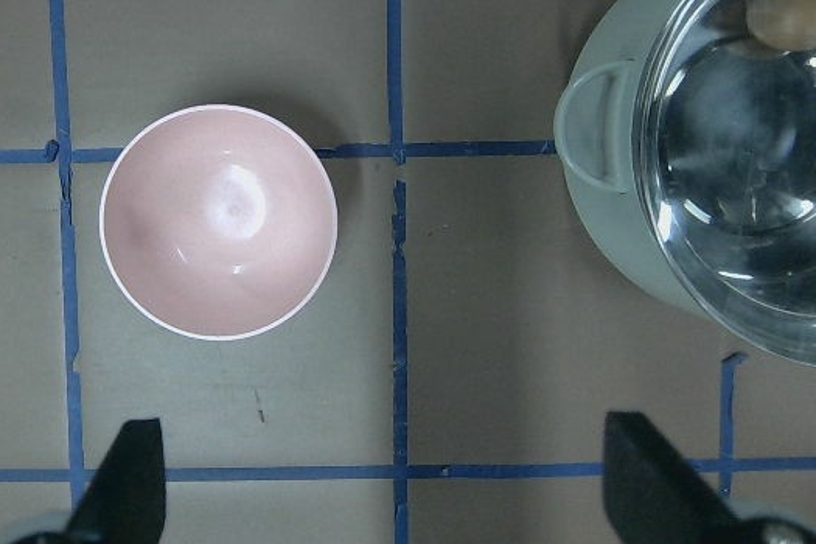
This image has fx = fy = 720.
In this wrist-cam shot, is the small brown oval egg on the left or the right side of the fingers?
right
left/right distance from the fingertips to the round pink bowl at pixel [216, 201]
8.8 cm to the left
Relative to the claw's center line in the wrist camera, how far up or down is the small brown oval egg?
12.8 cm up
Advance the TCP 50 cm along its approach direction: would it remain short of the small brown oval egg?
no
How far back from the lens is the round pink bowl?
51.2 cm
